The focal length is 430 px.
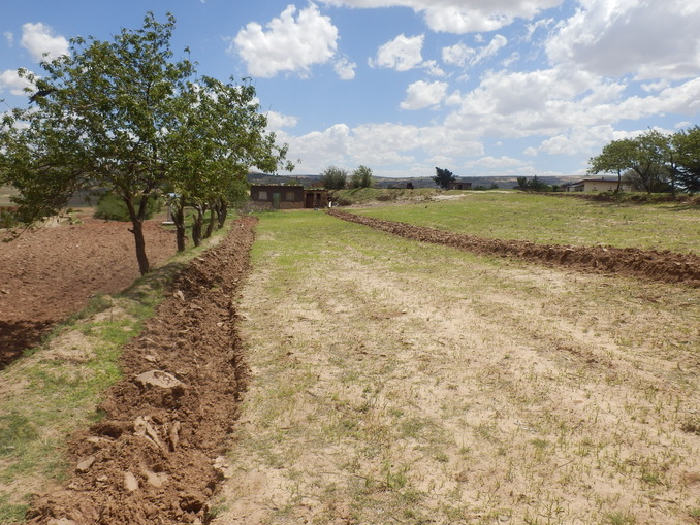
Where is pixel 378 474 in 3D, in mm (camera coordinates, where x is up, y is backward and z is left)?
(-2725, -5607, -354)

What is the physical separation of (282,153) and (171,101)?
15.2 metres

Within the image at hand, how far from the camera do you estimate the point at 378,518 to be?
16.1ft

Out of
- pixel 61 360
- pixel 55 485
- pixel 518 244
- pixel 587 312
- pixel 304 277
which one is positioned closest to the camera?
pixel 55 485

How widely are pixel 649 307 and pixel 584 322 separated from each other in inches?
98.0

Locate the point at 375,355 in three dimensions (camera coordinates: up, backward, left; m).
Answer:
(-2.02, -9.45, -0.54)

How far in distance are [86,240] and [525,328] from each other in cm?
2923

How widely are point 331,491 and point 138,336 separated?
6776mm

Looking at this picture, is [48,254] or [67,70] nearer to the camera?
[67,70]

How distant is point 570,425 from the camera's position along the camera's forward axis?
6.67 m

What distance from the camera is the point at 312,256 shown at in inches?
936

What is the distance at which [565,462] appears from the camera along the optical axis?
5819mm

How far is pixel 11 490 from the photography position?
4806 mm

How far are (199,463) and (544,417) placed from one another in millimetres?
5239

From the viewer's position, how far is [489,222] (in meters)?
36.0

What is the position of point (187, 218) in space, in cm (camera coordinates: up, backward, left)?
(490, -4603, 1792)

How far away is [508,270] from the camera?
1802 cm

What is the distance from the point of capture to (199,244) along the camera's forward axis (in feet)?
80.5

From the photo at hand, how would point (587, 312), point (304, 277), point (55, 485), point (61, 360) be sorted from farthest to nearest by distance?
point (304, 277)
point (587, 312)
point (61, 360)
point (55, 485)

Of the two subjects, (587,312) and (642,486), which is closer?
(642,486)

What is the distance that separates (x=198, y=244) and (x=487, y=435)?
21.5 m

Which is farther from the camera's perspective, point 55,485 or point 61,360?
point 61,360

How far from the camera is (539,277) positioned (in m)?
16.4
